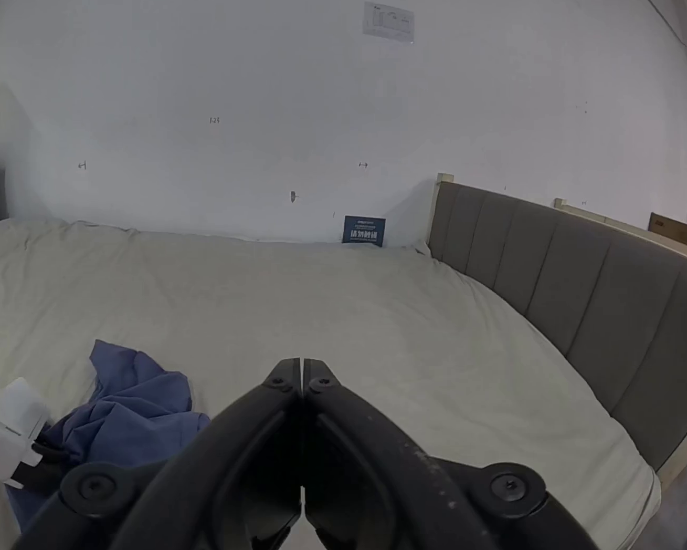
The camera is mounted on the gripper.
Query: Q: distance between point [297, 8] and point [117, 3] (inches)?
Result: 32.9 inches
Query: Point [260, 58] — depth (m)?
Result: 0.914 metres
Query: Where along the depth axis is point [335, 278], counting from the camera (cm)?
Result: 85.8 centimetres
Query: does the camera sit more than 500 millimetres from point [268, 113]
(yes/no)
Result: yes
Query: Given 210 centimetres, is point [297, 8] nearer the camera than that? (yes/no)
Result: yes
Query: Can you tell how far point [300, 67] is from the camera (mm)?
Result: 960 millimetres
